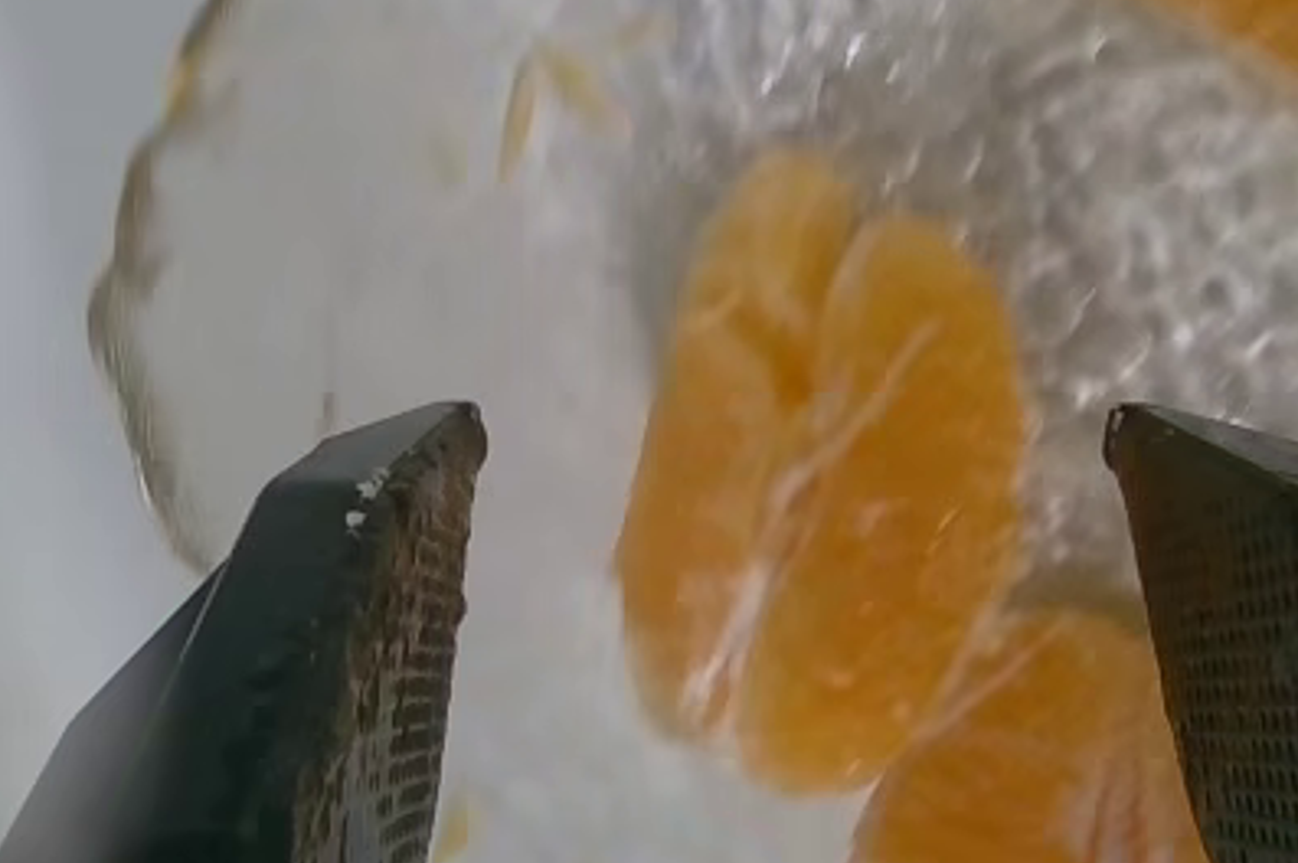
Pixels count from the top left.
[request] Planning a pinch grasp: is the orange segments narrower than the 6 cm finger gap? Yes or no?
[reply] Yes.
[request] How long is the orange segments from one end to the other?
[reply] 6.3 cm.
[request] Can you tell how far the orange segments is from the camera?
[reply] 13.3 cm.
